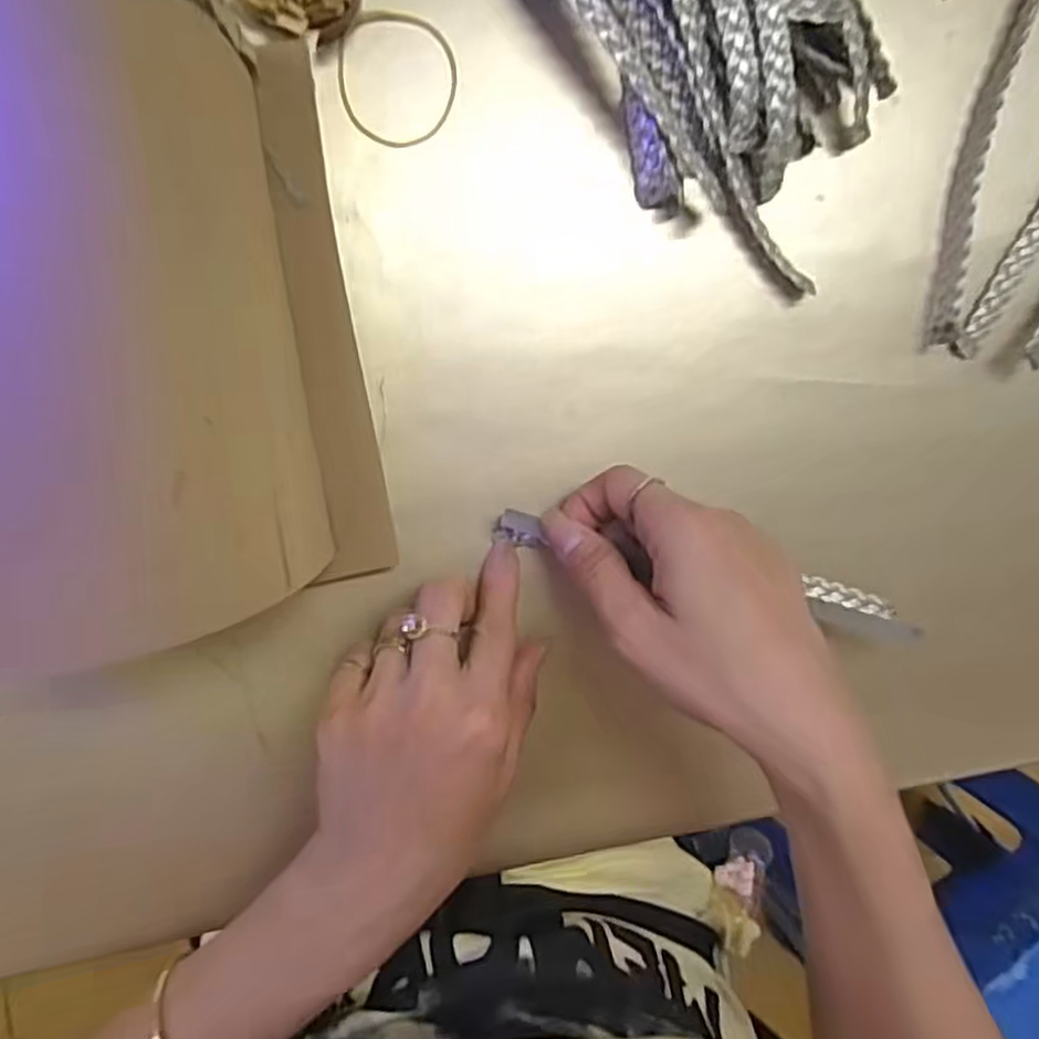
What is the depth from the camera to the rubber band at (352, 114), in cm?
31.0
